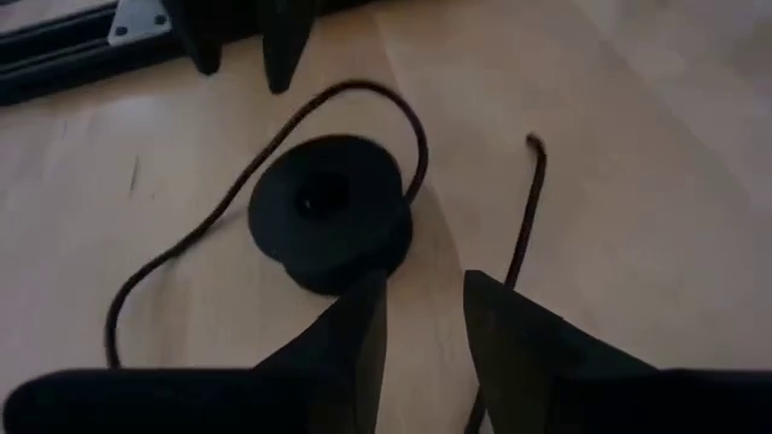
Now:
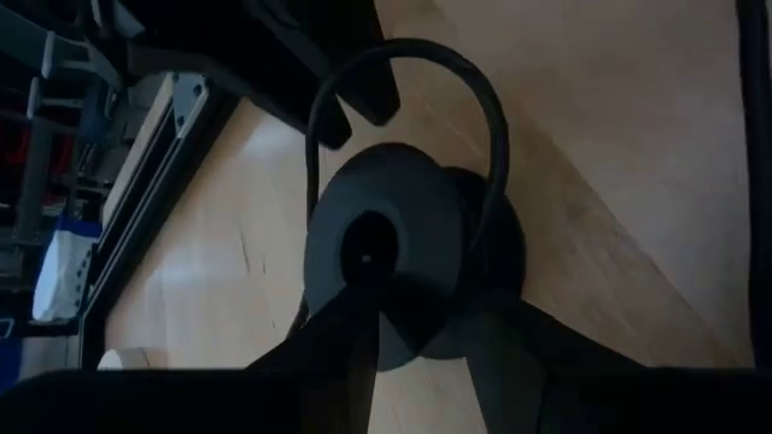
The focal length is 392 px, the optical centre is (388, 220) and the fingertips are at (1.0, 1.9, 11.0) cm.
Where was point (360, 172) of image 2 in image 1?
[332, 148]
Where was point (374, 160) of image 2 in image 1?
[345, 144]
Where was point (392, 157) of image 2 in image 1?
[361, 147]
